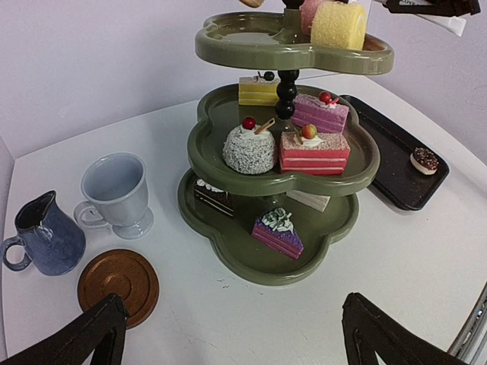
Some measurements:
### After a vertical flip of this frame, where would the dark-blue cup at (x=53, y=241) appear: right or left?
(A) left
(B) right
(A) left

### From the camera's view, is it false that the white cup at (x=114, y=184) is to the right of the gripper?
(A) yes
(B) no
(A) yes

